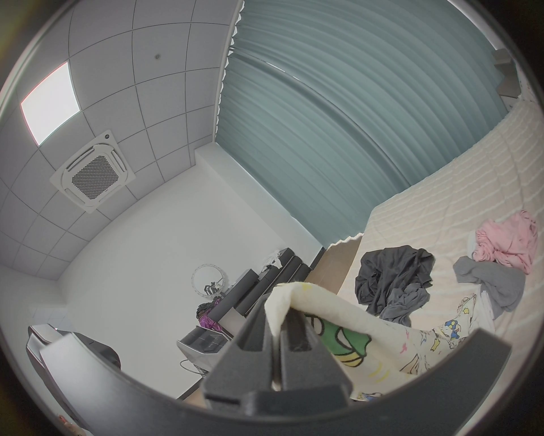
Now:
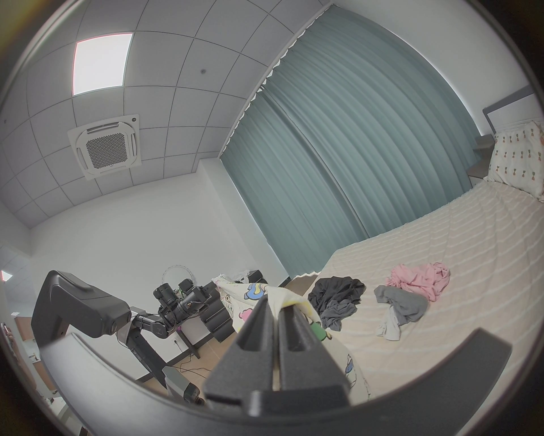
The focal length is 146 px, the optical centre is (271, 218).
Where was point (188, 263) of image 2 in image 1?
[214, 260]
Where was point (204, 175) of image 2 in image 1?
[204, 164]
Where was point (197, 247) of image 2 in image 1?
[219, 240]
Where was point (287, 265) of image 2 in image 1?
[318, 235]
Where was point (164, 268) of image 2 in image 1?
[191, 271]
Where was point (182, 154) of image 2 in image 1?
[174, 151]
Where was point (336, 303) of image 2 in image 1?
[401, 294]
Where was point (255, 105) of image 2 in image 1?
[232, 70]
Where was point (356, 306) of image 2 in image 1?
[428, 292]
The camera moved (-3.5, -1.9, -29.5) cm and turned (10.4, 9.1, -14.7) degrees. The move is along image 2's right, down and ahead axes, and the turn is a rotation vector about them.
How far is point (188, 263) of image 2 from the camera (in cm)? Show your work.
Match in image 1: (214, 260)
Lens distortion: too large to triangulate
Depth by eye ~ 216.6 cm
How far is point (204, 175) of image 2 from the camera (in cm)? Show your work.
Match in image 1: (204, 164)
Lens distortion: too large to triangulate
Depth by eye ~ 273.1 cm
